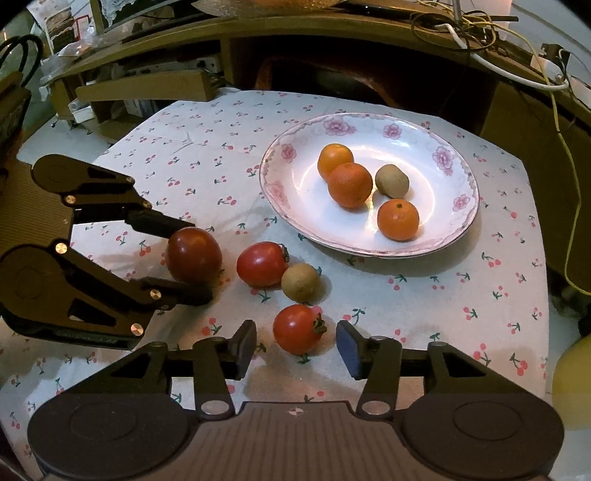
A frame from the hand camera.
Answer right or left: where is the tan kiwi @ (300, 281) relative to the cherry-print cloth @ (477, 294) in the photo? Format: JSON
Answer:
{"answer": "left"}
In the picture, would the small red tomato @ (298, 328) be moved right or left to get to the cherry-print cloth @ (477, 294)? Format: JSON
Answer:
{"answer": "right"}
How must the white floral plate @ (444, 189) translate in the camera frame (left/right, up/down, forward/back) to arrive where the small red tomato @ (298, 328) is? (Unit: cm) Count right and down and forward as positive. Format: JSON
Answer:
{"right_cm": -12.8, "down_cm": 9.7, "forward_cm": -7.4}
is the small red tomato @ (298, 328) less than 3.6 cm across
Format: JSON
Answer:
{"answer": true}
